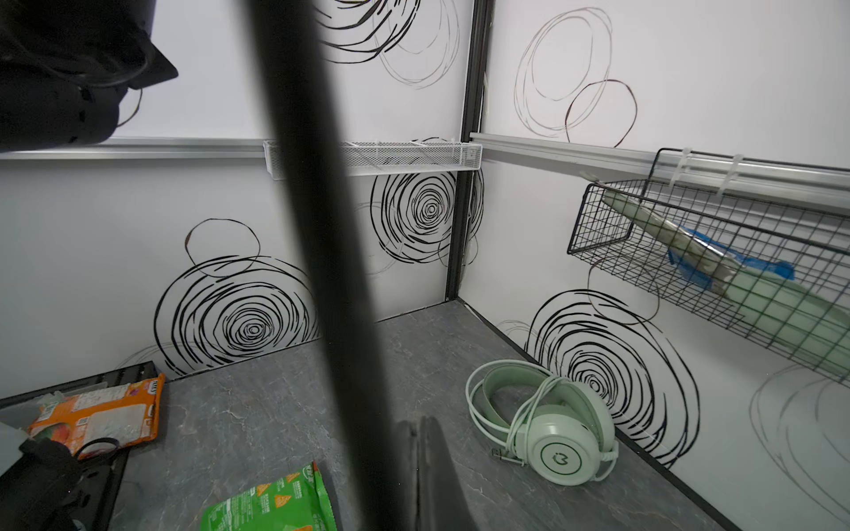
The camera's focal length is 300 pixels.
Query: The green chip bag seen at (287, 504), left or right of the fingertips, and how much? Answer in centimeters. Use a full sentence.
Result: The TCP must translate sideways to align with the green chip bag seen at (287, 504), by 15.3 centimeters to the left.
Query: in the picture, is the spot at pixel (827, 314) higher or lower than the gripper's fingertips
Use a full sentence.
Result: The spot at pixel (827, 314) is higher in the picture.
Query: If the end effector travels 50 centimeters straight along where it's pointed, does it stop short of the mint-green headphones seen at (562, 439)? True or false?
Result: False.
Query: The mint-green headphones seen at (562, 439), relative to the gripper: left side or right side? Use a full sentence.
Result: From the hand's current position, the mint-green headphones seen at (562, 439) is to the right.
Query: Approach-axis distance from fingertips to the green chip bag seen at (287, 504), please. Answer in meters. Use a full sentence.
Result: Only counting the approach direction, the green chip bag seen at (287, 504) is forward of the fingertip plane by 0.141 meters.
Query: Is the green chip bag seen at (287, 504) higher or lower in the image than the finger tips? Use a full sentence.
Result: The green chip bag seen at (287, 504) is lower in the image.
